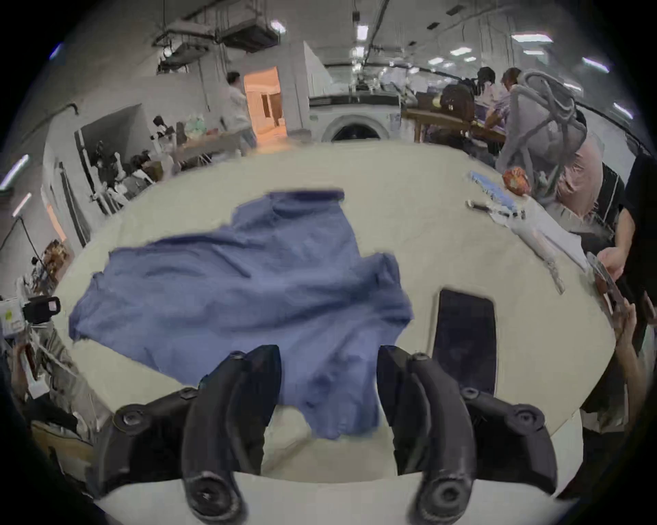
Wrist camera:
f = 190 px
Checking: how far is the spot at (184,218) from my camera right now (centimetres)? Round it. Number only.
39

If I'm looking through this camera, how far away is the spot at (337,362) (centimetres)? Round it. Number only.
17

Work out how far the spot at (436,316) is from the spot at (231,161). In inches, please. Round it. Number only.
44

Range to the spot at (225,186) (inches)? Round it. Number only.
20

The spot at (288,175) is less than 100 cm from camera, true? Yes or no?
Yes.

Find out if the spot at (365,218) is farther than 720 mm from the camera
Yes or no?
No.

